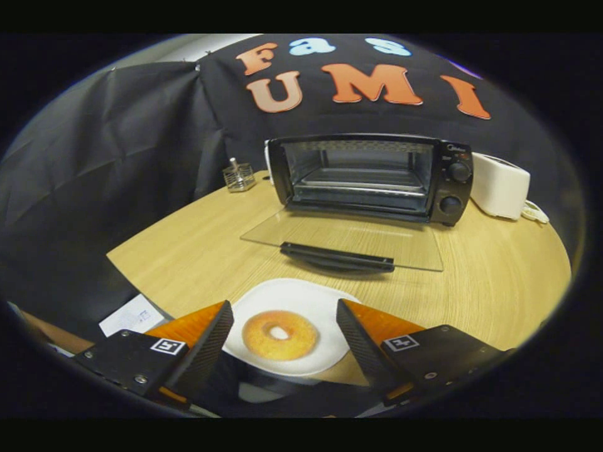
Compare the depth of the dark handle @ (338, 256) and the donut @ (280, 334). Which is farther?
The dark handle

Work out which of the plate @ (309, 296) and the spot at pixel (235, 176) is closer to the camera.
The plate @ (309, 296)

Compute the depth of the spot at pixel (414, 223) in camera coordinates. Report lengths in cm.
Around 33.0 centimetres

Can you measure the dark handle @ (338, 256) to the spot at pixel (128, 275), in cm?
Around 44.1 centimetres

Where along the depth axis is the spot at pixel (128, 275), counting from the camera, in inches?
Around 12.7 inches

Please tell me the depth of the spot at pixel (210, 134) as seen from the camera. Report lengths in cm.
Around 94.8 centimetres

